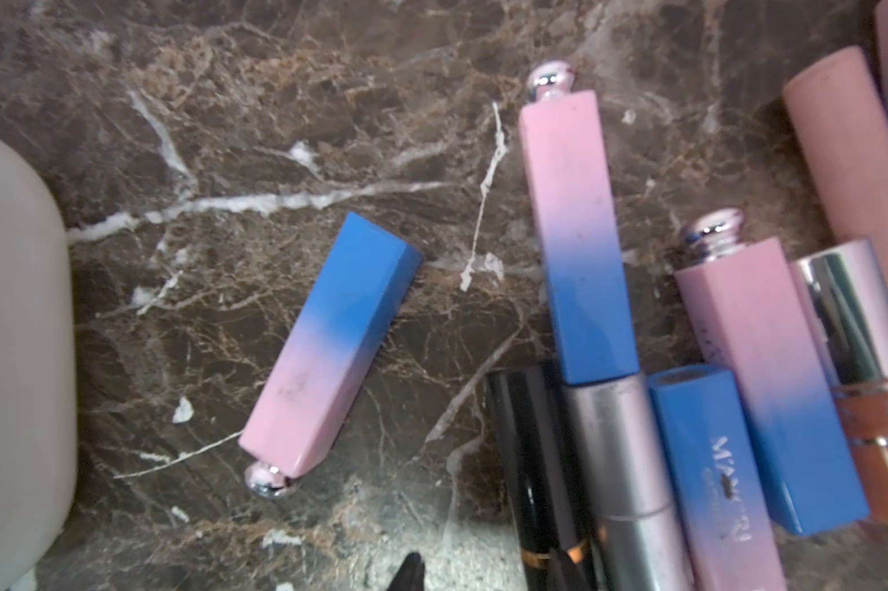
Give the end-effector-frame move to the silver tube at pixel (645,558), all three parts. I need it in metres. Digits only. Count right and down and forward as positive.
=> (0.040, 0.005, 0.000)
